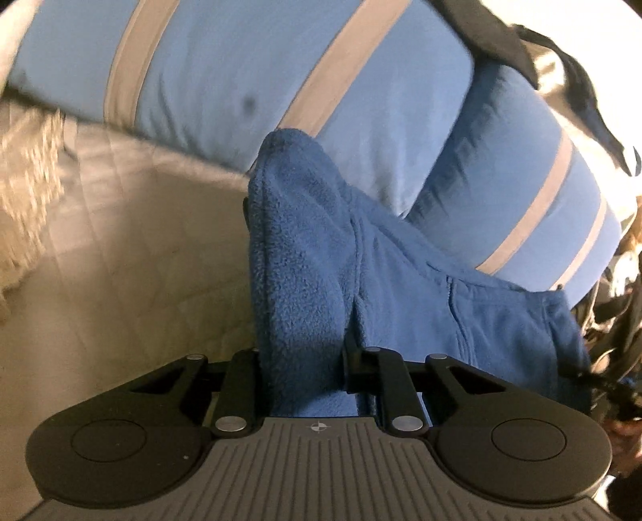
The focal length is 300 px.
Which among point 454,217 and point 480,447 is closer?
point 480,447

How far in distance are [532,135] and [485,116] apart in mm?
99

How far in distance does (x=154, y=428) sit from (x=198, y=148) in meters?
0.311

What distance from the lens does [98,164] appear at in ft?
0.778

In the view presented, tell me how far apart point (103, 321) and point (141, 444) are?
0.621 ft

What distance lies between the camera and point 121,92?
20.8 cm

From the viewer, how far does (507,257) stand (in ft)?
1.526

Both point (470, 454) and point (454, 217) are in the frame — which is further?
point (454, 217)

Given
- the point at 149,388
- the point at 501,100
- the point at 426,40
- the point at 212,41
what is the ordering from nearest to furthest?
the point at 149,388 → the point at 212,41 → the point at 426,40 → the point at 501,100

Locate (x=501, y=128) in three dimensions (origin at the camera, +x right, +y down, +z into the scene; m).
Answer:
(0.256, -0.199, 0.329)

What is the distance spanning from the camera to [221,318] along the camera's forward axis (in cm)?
24.1

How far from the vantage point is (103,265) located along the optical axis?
0.203m

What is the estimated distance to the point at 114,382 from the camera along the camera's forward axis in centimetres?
16.6

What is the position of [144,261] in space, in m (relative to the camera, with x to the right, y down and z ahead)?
(-0.155, -0.005, 0.228)

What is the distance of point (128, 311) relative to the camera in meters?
0.199

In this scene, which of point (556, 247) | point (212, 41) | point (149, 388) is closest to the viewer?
point (149, 388)

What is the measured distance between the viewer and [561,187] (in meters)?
0.390

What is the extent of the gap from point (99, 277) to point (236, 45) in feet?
0.790

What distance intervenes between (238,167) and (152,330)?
209 mm

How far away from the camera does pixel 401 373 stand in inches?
3.29

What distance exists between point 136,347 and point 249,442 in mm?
188

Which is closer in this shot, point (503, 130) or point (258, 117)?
point (258, 117)

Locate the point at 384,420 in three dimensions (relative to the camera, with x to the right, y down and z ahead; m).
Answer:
(0.015, 0.036, 0.062)
